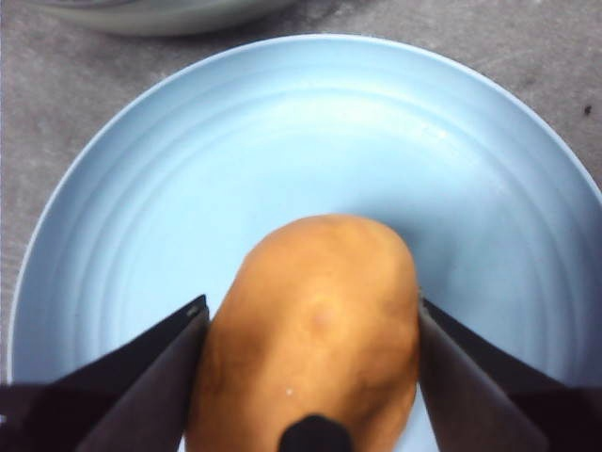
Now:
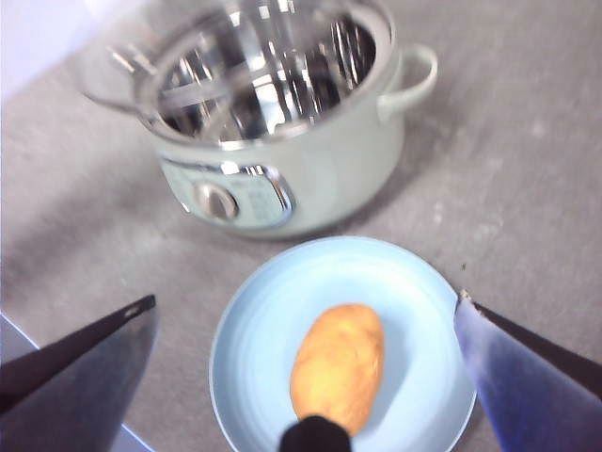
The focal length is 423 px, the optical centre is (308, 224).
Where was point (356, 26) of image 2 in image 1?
out of view
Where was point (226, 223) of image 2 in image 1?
out of view
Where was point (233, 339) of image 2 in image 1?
[72, 274]
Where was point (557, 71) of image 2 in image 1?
out of view
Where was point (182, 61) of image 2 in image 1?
out of view
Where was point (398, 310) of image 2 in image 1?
[440, 211]
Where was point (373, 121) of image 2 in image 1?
out of view
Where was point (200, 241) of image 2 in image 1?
[14, 42]
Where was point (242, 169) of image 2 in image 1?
out of view
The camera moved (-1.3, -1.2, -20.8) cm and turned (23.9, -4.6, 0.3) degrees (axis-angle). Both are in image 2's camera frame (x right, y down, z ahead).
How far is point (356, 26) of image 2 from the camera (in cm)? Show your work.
In image 1: out of view, so can't triangulate
Depth by eye ~ 40.3 cm
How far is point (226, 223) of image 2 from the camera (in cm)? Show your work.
In image 1: out of view, so can't triangulate
Depth by eye ~ 37.6 cm
